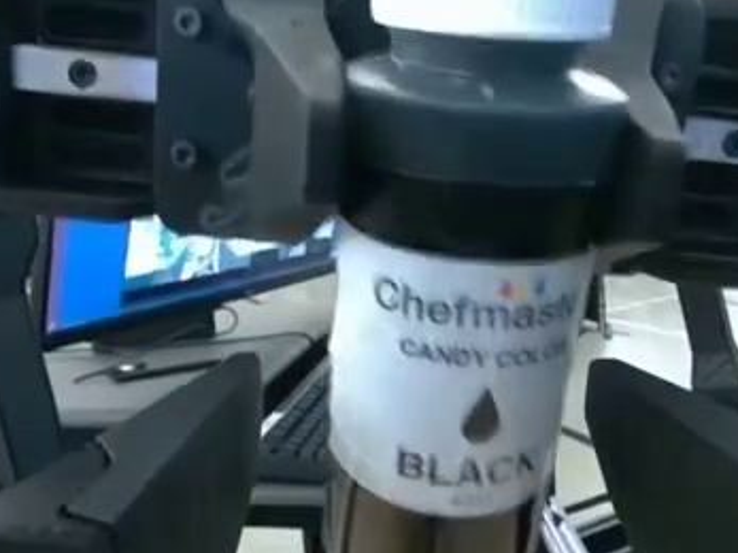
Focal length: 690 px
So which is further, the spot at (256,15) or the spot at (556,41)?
The more distant is the spot at (256,15).
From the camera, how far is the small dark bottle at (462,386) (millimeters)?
The depth is 86 mm.
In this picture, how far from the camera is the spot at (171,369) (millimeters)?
I'd say 890 mm.
